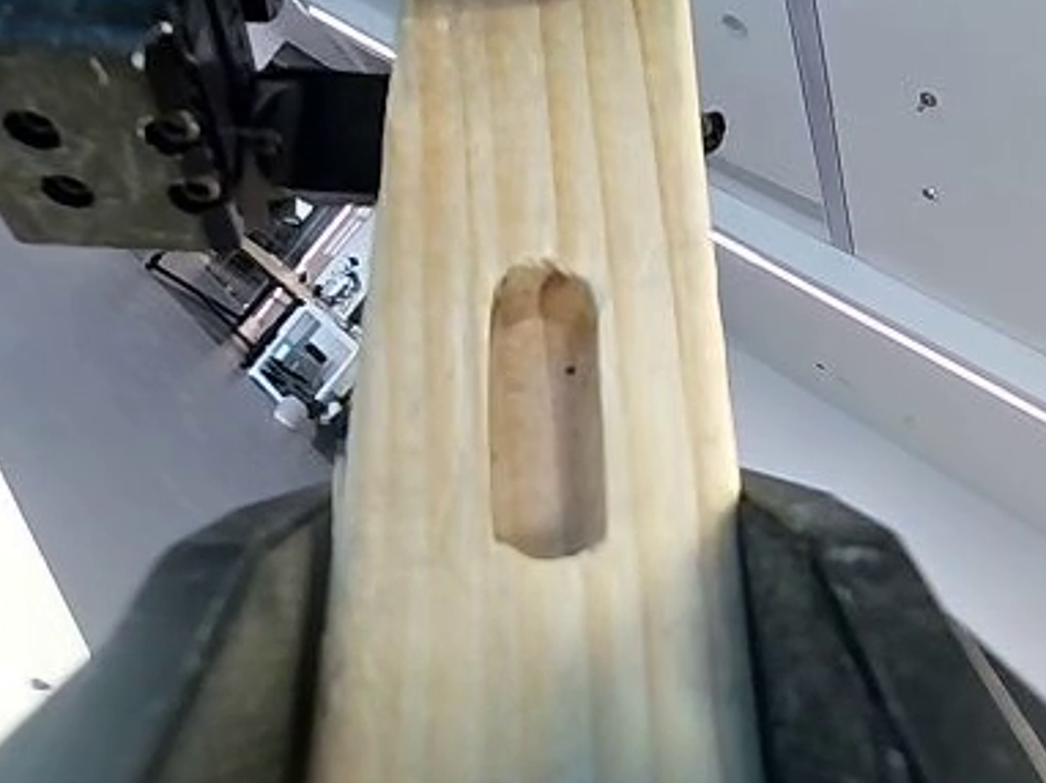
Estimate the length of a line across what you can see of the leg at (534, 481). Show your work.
True size ≈ 4.1 cm
Opposite edges: (346, 481), (737, 481)
Size in pixels = 737 - 346 = 391 px
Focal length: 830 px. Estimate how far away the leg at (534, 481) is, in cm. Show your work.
Depth = focal length * true size / size in pixels = 830 * 4.1 / 391 = 8.7 cm
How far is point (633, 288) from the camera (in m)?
0.097
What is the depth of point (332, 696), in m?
0.075
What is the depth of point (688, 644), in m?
0.078
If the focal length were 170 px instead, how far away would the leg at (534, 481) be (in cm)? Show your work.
Depth = focal length * true size / size in pixels = 170 * 4.1 / 391 = 1.8 cm
